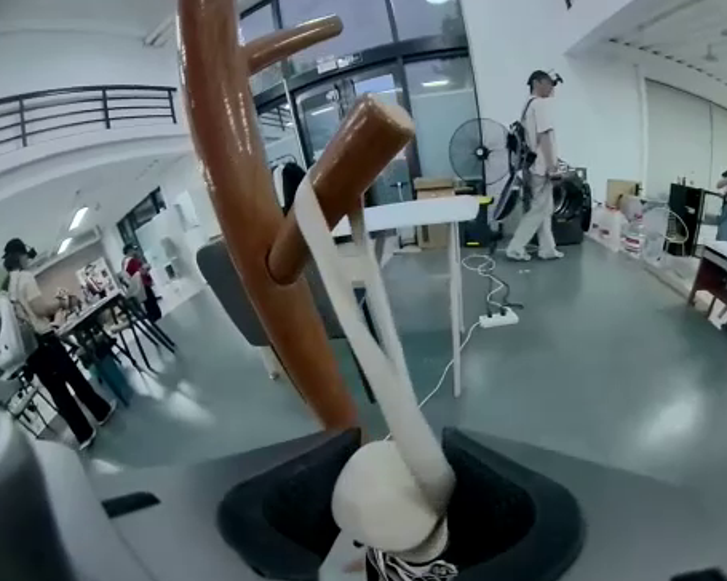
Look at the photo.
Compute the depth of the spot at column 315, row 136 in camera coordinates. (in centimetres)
331.1 cm

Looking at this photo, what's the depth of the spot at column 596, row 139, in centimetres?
188.8 cm

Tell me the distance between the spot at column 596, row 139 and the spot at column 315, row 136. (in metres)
3.748 m

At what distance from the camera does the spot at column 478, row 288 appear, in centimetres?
171.4 cm

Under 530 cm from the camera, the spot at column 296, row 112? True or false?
true

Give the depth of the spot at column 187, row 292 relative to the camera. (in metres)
4.577 m

